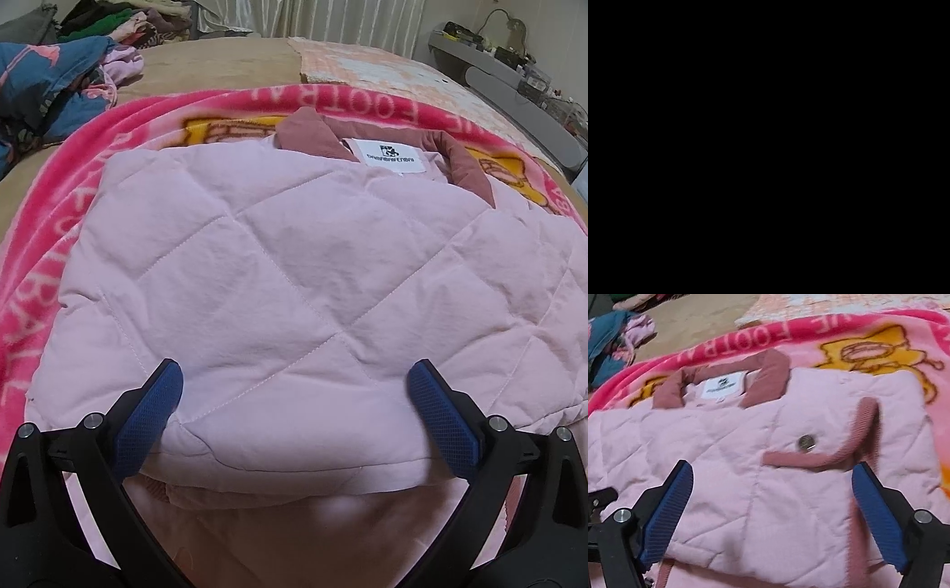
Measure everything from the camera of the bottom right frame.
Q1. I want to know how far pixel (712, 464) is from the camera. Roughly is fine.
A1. 216 millimeters

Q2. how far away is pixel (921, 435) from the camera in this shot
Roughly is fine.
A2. 191 millimeters

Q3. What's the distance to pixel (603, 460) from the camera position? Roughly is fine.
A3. 269 millimeters

